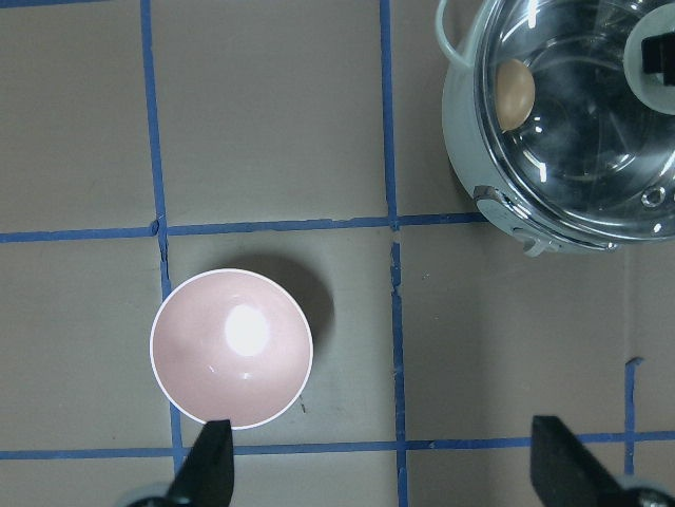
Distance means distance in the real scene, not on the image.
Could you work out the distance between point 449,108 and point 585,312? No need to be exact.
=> Best guess: 26 cm.
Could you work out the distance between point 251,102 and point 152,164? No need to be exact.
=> Best guess: 12 cm.
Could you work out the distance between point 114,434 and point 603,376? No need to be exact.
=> Best guess: 52 cm.
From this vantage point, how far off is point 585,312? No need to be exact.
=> Approximately 50 cm.
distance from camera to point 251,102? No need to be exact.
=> 49 cm, roughly.
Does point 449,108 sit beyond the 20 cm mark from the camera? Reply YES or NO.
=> YES
